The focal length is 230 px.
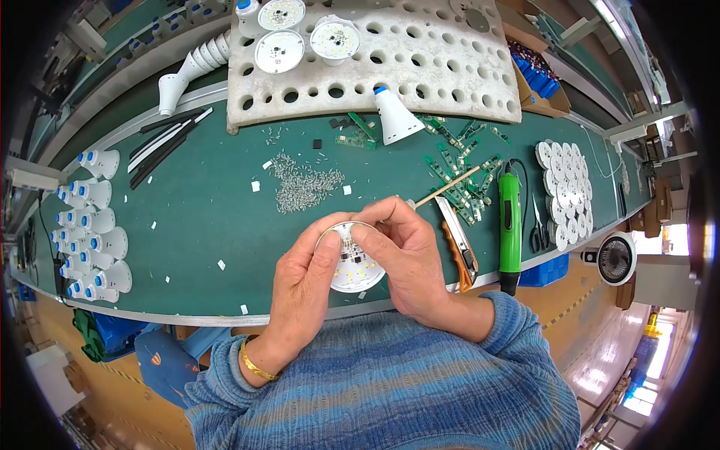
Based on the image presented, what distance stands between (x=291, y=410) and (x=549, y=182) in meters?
0.587

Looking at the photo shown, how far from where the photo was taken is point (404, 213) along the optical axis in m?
0.208

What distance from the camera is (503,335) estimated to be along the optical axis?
0.719 ft

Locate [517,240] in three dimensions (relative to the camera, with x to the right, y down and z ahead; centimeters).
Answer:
(29.3, 2.8, 34.3)

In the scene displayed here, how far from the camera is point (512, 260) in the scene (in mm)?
345

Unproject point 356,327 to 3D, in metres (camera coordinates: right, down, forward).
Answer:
(0.001, 0.132, 0.275)

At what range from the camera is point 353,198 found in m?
0.345

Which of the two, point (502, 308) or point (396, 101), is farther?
point (396, 101)

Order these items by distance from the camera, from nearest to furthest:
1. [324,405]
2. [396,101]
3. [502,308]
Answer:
[324,405] → [502,308] → [396,101]

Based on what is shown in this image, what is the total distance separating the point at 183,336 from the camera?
40.11 inches

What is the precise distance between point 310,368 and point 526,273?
39.82 inches

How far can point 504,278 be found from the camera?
0.351 m

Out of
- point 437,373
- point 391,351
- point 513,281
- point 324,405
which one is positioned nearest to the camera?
point 324,405

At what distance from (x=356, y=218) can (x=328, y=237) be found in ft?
0.101

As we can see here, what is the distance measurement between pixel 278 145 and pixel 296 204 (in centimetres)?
10.0

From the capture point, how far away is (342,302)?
0.333 m

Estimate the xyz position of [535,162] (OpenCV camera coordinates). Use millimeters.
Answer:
(424, -147, 407)

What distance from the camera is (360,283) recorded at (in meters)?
0.217

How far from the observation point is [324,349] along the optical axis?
21.7 centimetres

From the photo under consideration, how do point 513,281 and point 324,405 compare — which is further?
point 513,281

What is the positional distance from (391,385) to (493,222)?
0.338m

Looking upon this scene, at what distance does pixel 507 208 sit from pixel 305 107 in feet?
1.235

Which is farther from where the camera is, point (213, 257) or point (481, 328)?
point (213, 257)
